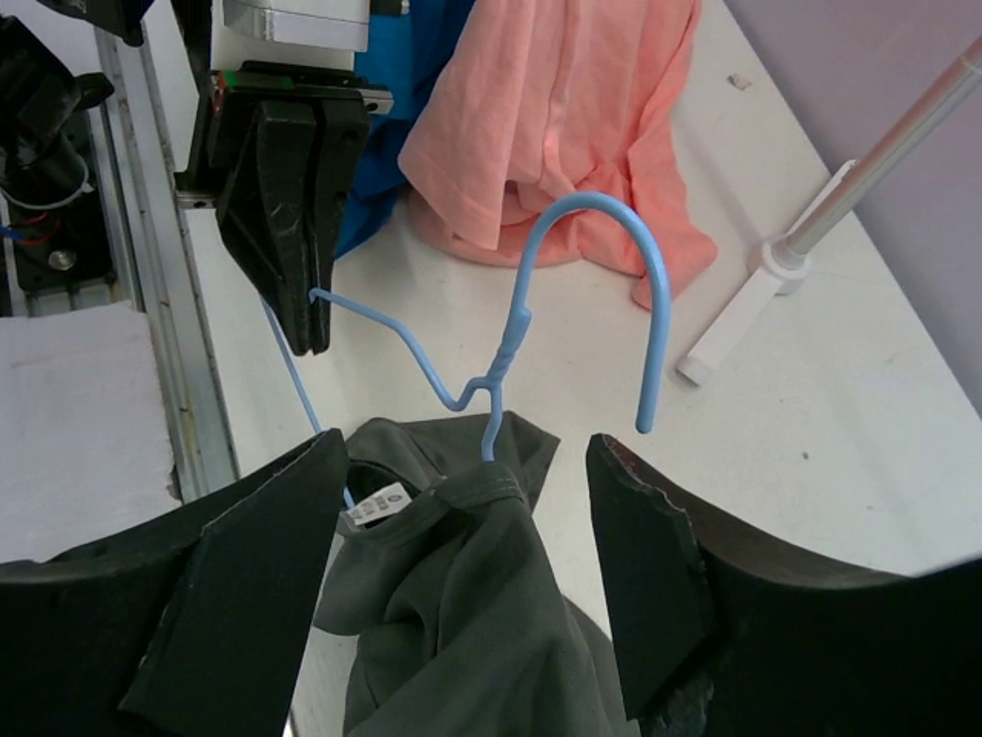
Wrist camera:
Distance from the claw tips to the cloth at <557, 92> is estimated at 331 millimetres.
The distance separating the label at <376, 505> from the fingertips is 157 millimetres.
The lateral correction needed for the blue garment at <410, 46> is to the left.
